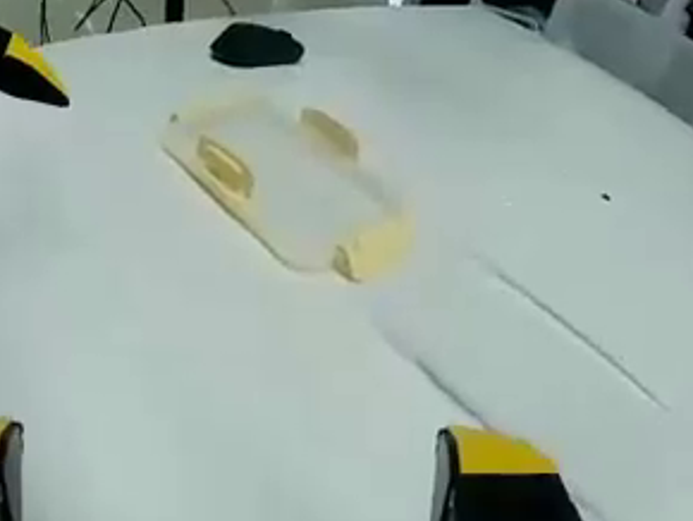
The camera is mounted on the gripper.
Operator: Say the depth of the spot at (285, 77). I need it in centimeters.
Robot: 48.3 centimeters
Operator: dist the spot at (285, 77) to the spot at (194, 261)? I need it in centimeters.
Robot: 28.1 centimeters
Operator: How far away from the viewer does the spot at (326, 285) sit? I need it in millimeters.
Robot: 289 millimeters
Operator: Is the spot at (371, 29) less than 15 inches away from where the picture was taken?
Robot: nope
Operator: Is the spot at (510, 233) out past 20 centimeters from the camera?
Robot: yep
